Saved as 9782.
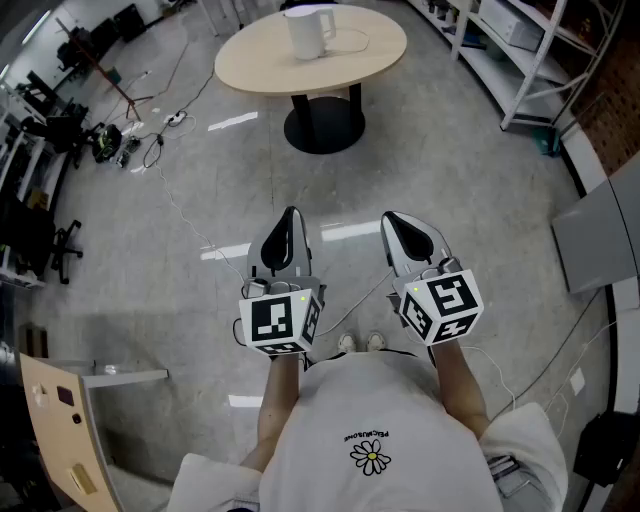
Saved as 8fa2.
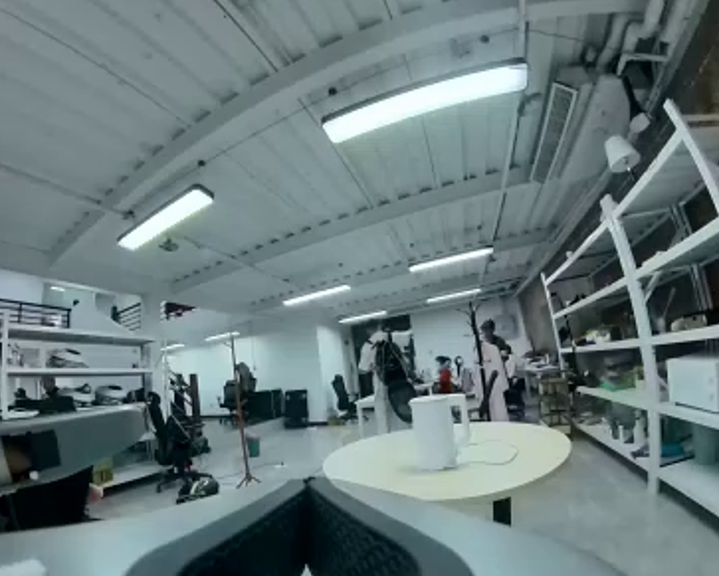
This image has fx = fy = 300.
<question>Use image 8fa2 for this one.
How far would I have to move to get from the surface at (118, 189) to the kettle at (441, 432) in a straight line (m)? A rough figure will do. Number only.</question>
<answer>3.0</answer>
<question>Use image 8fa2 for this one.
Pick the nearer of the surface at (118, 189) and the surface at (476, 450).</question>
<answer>surface at (476, 450)</answer>
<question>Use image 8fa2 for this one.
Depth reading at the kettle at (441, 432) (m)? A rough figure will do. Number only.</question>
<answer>1.0</answer>
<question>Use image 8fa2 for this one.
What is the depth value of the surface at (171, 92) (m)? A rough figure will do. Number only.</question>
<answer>1.6</answer>
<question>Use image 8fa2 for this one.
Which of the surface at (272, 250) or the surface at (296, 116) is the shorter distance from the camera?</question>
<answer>surface at (296, 116)</answer>
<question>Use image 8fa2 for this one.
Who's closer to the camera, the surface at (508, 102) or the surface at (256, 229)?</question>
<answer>surface at (508, 102)</answer>
